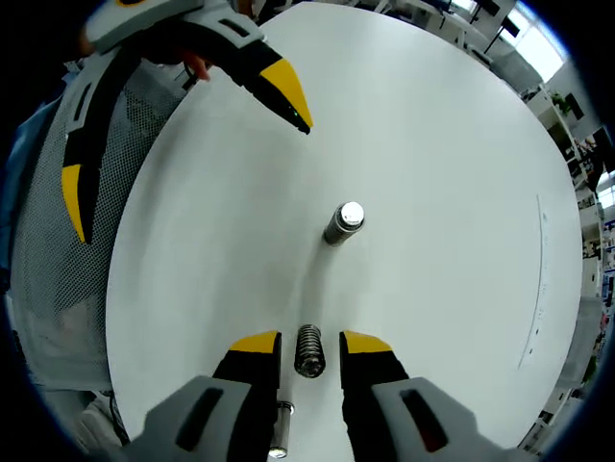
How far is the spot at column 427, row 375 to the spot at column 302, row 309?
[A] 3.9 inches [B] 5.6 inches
[B]
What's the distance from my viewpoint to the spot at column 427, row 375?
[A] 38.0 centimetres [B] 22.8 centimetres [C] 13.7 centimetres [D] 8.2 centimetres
[C]
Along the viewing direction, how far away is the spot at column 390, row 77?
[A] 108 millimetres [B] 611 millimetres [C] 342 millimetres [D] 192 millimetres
[D]
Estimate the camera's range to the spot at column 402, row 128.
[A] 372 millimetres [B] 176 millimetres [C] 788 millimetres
[B]
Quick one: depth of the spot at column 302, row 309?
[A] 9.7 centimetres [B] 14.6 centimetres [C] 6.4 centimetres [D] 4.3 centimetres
[B]
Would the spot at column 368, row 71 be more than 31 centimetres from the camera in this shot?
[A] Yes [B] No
[B]
